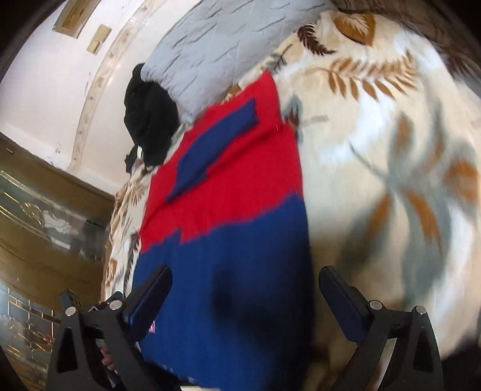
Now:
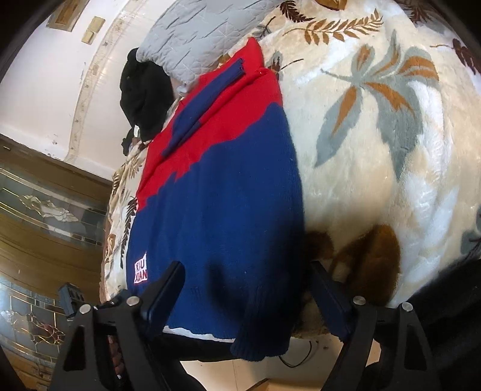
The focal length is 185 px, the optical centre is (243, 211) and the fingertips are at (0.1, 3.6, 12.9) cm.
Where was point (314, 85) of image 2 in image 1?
[342, 174]
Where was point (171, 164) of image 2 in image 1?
[175, 215]
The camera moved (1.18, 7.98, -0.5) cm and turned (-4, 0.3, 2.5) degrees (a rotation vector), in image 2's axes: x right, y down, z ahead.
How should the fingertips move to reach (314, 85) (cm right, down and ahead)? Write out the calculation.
Match in image 1: (342, 174)
Lens distortion: too large to triangulate
Depth by eye ≈ 14.3 cm
Right of the camera ≈ 7.0 cm
Down from the camera ≈ -12.6 cm
Offset = (right, down, depth) - fingertips = (7.0, -12.6, 14.3) - (0.1, 3.6, 12.9) = (6.9, -16.2, 1.4) cm
Between the fingers? no
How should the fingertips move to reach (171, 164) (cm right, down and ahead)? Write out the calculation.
Match in image 1: (175, 215)
Lens distortion: too large to triangulate
Depth by eye ≈ 32.3 cm
Right of the camera ≈ -13.7 cm
Down from the camera ≈ -8.9 cm
Offset = (right, down, depth) - fingertips = (-13.7, -8.9, 32.3) - (0.1, 3.6, 12.9) = (-13.8, -12.5, 19.4) cm
Between the fingers? no
